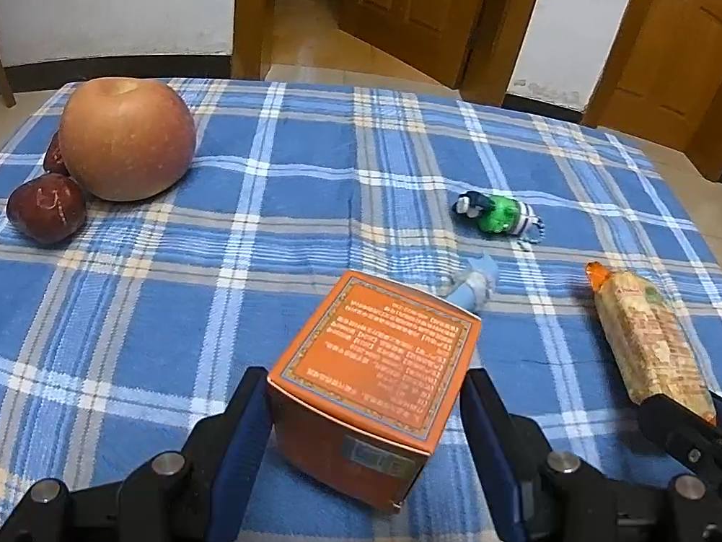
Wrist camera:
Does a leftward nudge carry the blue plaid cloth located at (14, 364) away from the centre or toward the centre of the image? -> Away from the centre
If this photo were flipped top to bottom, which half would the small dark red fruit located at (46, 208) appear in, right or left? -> Left
